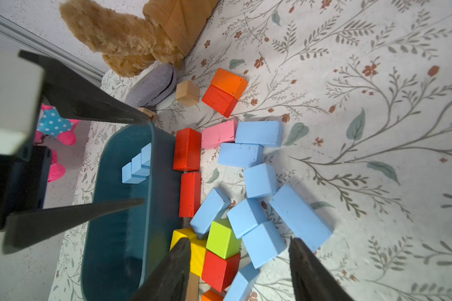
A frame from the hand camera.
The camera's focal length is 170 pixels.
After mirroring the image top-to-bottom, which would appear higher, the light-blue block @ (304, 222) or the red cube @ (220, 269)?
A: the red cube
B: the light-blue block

A

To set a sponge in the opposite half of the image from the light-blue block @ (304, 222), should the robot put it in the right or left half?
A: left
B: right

A

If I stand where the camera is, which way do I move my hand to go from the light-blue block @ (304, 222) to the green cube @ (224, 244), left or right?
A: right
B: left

B

